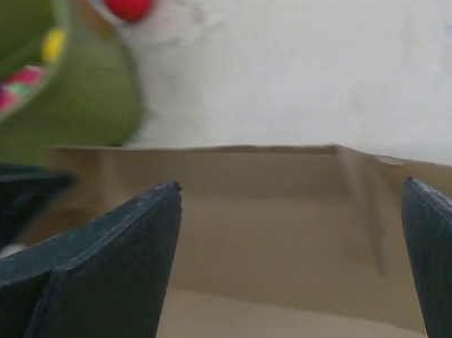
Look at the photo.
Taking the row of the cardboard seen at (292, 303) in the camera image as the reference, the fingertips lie above it.
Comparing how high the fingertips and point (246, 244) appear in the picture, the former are higher.
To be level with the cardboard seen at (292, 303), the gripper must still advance 0.07 m.
